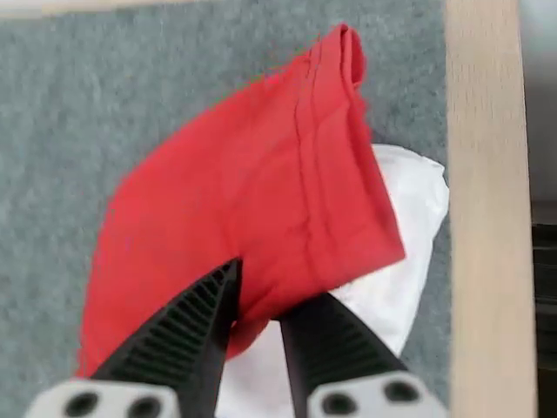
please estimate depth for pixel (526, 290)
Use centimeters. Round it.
Approx. 24 centimeters.

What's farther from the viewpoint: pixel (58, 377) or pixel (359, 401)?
Pixel (58, 377).

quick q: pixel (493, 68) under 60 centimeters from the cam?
Yes.

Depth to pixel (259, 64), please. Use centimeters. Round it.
Approx. 28 centimeters.

